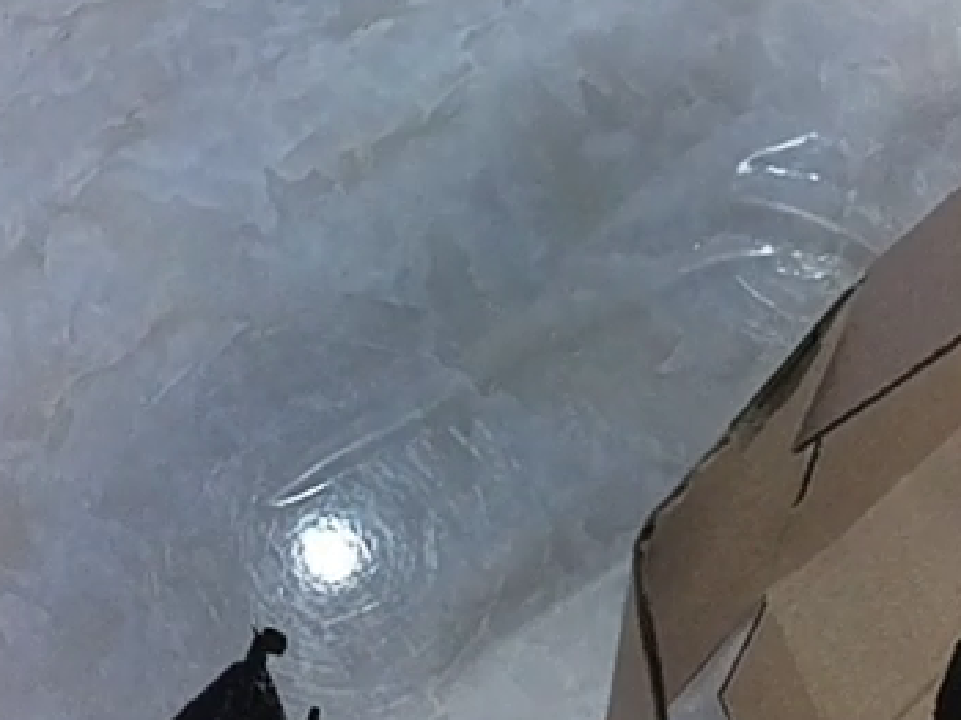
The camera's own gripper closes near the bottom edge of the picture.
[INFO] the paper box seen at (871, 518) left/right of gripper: right
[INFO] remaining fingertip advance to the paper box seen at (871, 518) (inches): 5.7
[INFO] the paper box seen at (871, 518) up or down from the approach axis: down
